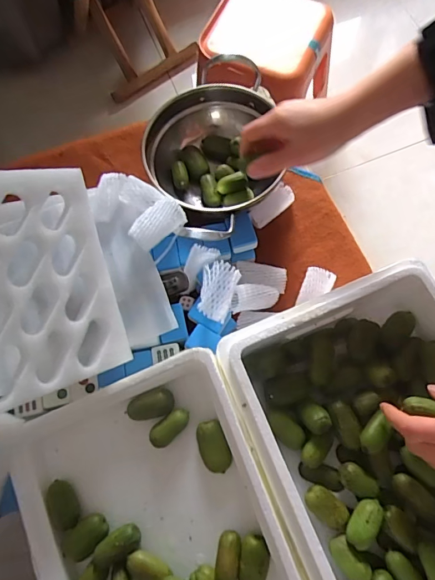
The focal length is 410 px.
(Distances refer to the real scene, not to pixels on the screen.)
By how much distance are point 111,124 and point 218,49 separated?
439 mm

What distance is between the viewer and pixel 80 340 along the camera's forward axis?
38.6 centimetres

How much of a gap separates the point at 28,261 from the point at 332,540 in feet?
1.373

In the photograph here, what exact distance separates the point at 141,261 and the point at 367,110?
270 millimetres

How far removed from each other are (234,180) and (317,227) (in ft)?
0.413

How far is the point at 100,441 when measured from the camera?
42.8 centimetres

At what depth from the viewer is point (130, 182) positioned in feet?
1.500

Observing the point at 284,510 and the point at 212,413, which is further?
the point at 212,413

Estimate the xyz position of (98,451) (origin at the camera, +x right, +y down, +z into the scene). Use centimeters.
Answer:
(-12.3, 16.7, 42.5)

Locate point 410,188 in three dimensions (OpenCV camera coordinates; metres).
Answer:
(0.536, -0.281, 1.139)

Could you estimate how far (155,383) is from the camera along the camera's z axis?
1.327 ft

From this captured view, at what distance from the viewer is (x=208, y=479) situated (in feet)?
1.305

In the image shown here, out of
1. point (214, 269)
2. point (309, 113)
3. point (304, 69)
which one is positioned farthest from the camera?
point (304, 69)

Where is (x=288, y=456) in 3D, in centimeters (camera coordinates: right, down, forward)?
(7.3, 17.1, 42.4)

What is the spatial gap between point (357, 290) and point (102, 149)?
40.0cm

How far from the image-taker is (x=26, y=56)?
117.9cm

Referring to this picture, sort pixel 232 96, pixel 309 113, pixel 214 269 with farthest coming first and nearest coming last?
pixel 232 96
pixel 214 269
pixel 309 113

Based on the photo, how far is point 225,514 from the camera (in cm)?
39.3

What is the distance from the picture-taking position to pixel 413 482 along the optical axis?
398mm

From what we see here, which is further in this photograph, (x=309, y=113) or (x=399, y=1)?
(x=399, y=1)

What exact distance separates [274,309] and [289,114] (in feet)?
0.715

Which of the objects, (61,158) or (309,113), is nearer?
(309,113)

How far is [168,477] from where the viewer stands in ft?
1.316
